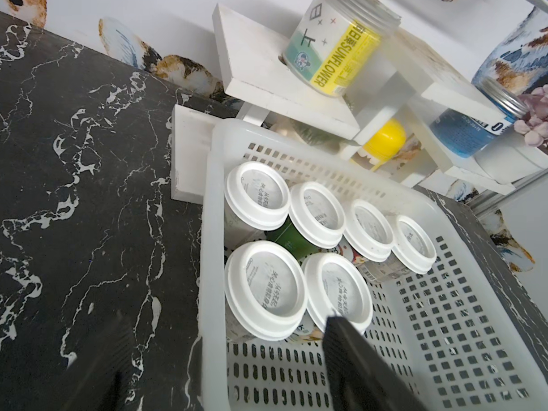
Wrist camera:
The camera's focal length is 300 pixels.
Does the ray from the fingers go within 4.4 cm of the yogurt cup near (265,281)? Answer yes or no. no
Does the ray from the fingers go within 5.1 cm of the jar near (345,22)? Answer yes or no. no
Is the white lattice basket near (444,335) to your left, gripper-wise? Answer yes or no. no
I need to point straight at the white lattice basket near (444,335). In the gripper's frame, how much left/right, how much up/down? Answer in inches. Go 9.8 in right and 9.4 in down.
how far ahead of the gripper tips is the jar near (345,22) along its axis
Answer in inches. The jar near (345,22) is 9.4 in ahead.
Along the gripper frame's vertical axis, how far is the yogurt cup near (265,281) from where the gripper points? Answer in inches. Shift 3.9 in down.
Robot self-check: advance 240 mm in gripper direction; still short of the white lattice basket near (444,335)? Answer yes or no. no
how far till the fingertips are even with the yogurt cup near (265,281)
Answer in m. Close to 0.110 m.
